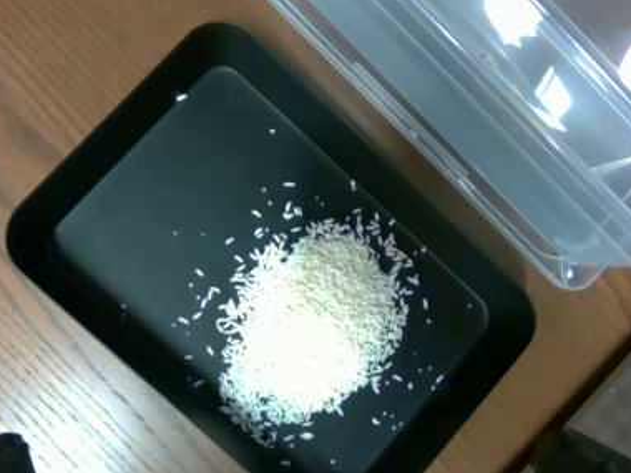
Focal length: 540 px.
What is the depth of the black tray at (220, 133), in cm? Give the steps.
Physical span: about 28.8 cm
Opposite edges: (102, 123), (453, 433)
Apparent span = sqrt((453 - 102)^2 + (433 - 123)^2) = 468 px
Depth = focal length * physical span / apparent span = 540 * 28.8 / 468 = 33.2 cm
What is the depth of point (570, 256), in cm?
35.2
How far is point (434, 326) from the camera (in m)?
0.356
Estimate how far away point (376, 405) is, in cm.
35.0
